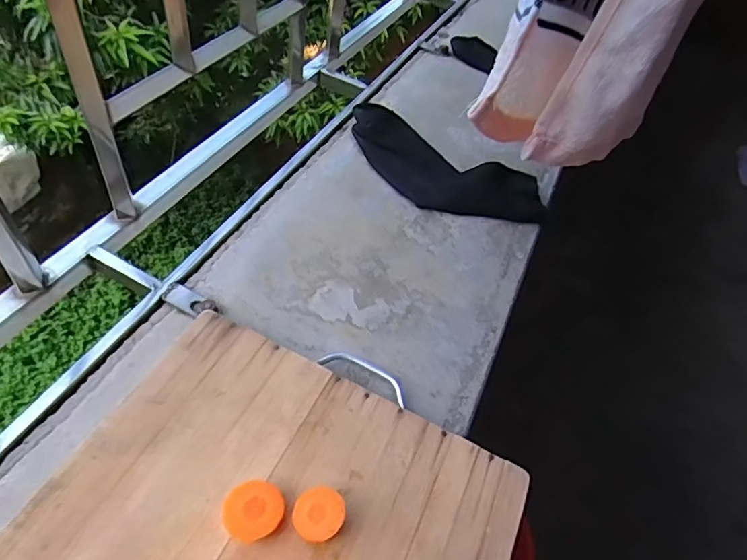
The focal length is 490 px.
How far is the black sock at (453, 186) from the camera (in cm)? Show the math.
Edge pixels: (351, 130), (543, 220)
True size ≈ 24.6 cm
Size in the image = √((543 − 351)² + (220 − 130)²) = 212 px
Depth = focal length × true size / size in the image = 490 × 24.6 / 212 = 56.9 cm
